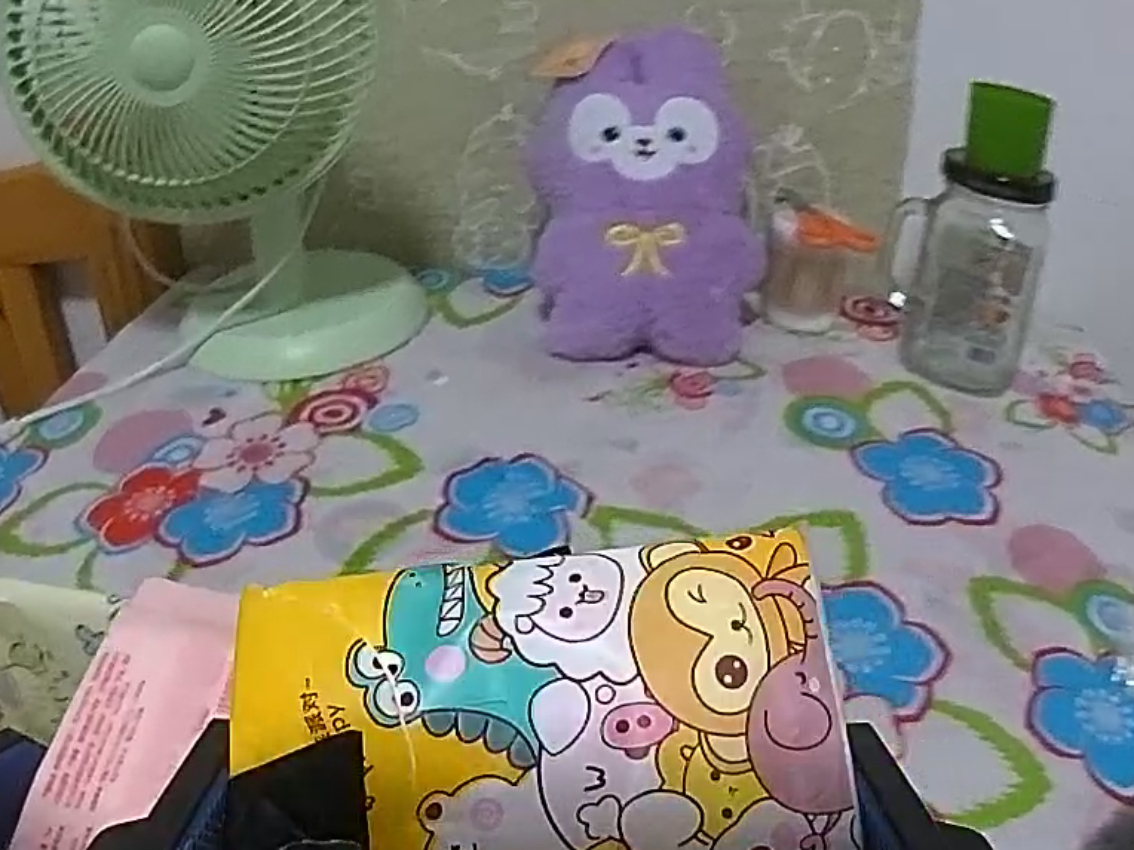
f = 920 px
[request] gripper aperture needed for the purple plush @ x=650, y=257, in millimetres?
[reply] About 120 millimetres.
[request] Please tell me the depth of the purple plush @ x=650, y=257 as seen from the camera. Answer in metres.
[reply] About 0.515 metres.
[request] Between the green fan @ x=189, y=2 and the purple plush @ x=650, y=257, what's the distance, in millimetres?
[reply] About 291 millimetres.
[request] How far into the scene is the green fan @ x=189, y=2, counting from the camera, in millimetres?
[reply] About 370 millimetres.
